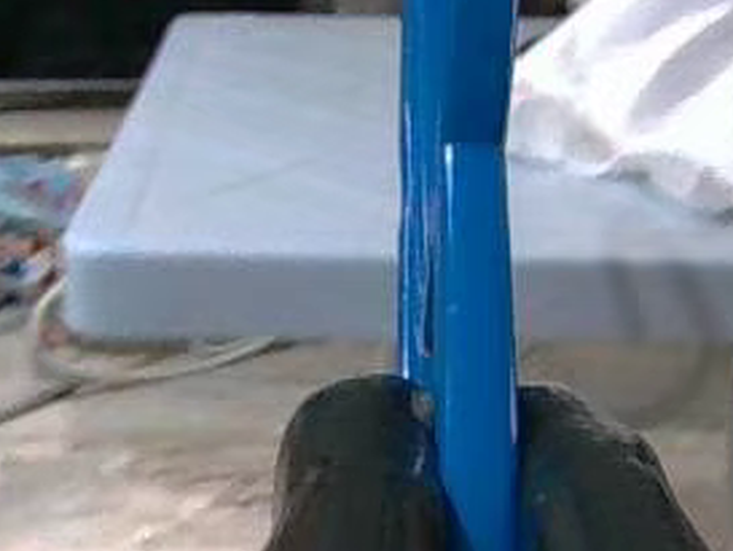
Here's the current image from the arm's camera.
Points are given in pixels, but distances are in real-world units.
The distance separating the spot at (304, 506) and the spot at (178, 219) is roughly 459 millimetres.
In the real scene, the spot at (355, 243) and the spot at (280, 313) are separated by 48 millimetres, point to point.
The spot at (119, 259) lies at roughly 472 millimetres from the camera.
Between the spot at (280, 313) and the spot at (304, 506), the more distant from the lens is the spot at (280, 313).
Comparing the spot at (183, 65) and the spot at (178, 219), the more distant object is the spot at (183, 65).
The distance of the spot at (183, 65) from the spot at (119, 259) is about 457 millimetres.
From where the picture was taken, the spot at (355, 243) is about 502 millimetres away.
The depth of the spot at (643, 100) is 630 millimetres.
